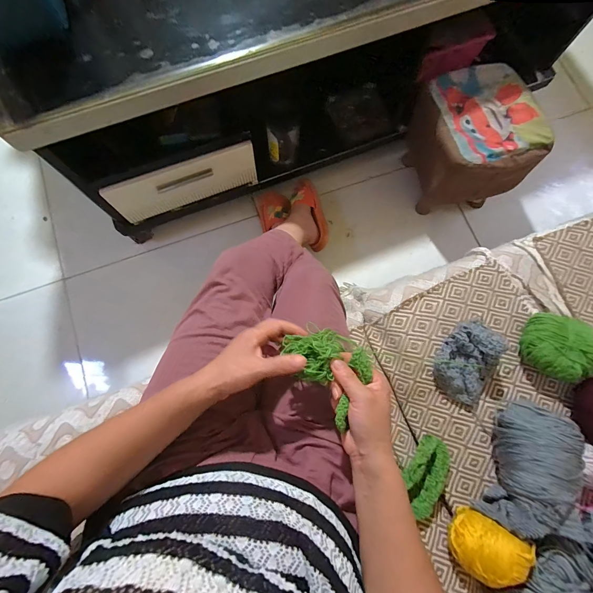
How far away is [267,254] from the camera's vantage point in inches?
22.63

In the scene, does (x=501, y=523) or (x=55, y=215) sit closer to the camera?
(x=501, y=523)

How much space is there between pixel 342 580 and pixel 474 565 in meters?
0.210

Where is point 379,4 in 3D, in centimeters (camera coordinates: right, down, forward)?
(15.2, -53.7, 55.9)

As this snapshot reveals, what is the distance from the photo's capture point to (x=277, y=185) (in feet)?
2.836

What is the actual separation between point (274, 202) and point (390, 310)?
485mm

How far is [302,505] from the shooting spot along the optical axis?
0.304m

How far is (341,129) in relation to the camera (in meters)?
0.833

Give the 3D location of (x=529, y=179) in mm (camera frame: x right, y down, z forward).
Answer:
(745, -375, 975)

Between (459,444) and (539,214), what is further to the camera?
(539,214)

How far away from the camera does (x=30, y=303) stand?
824 mm

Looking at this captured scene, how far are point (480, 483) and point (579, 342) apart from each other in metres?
0.241

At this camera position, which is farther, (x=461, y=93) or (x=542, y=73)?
(x=542, y=73)

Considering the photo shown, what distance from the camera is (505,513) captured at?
1.281 feet

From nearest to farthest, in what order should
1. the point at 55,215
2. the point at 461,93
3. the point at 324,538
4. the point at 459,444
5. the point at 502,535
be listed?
the point at 324,538 < the point at 502,535 < the point at 459,444 < the point at 461,93 < the point at 55,215

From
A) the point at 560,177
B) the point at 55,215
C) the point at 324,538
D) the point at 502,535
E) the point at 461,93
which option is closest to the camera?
the point at 324,538

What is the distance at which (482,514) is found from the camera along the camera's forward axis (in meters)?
0.405

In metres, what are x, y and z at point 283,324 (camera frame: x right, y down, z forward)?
(-0.016, 0.034, 0.370)

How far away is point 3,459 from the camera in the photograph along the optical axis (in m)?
0.419

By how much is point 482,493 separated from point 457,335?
0.223 metres

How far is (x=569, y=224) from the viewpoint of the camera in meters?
0.509

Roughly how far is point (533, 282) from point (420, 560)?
16.95 inches

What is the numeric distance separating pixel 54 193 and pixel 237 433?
910 mm
